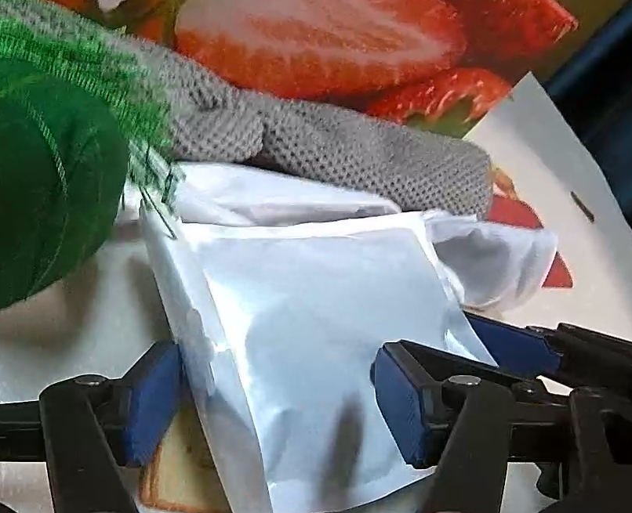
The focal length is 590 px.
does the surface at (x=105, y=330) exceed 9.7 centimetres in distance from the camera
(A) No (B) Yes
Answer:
(B) Yes
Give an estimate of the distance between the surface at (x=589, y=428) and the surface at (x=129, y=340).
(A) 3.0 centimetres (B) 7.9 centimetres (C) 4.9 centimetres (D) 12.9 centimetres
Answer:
(D) 12.9 centimetres
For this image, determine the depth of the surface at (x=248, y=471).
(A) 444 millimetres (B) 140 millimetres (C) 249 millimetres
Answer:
(B) 140 millimetres
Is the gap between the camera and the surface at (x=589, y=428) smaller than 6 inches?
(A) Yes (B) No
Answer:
(A) Yes
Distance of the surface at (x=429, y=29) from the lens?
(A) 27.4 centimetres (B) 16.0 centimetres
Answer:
(A) 27.4 centimetres
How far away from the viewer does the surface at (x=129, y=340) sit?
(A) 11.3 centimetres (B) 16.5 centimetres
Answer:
(B) 16.5 centimetres
